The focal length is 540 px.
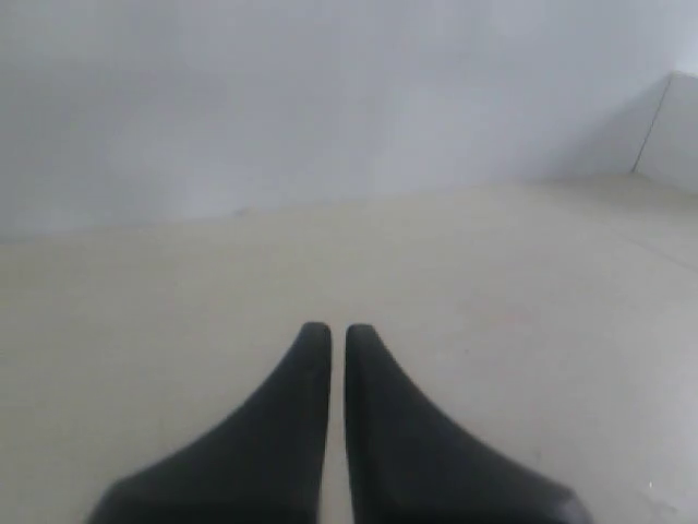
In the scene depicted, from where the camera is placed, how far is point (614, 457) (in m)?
0.45

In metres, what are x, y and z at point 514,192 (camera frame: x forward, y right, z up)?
(1.017, 0.316, 0.085)

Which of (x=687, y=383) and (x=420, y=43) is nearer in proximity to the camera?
(x=687, y=383)

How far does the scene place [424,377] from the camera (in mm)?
496

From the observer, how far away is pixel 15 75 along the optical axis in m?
0.52

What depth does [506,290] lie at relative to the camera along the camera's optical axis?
2.192 feet

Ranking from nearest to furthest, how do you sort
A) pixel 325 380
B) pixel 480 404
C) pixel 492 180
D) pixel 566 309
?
pixel 325 380 < pixel 480 404 < pixel 566 309 < pixel 492 180

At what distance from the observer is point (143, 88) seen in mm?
583

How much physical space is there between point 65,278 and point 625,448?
0.55 meters

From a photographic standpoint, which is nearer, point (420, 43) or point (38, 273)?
point (38, 273)

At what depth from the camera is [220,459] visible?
64mm

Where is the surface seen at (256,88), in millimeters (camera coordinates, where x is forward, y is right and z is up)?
(654, -109, 181)

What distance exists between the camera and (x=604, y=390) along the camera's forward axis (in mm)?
522

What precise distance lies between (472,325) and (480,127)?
0.45 m

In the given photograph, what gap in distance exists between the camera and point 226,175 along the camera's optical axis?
2.263 ft

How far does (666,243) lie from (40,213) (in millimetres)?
913

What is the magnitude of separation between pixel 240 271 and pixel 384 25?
0.37m

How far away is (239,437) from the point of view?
71 millimetres

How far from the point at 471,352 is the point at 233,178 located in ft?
1.21

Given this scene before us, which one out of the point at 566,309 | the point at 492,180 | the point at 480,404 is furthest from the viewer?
the point at 492,180

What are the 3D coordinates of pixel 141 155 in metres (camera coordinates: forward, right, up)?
(0.619, -0.235, 0.094)

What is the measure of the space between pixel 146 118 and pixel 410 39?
1.221 feet

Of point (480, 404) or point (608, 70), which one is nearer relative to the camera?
point (480, 404)
